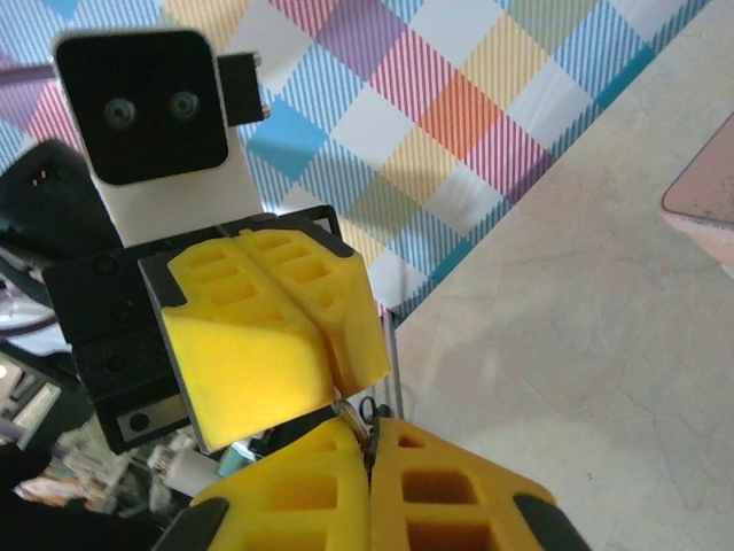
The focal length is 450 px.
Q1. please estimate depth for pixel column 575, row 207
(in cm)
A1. Roughly 49.3 centimetres.

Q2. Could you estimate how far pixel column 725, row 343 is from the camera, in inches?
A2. Roughly 11.1 inches.

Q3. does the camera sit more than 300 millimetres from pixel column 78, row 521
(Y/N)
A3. Y.

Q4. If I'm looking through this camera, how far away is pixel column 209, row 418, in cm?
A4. Roughly 9.5 centimetres.

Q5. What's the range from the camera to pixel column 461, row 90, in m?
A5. Roughly 0.619 metres.

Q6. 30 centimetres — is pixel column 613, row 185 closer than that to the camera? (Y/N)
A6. N.

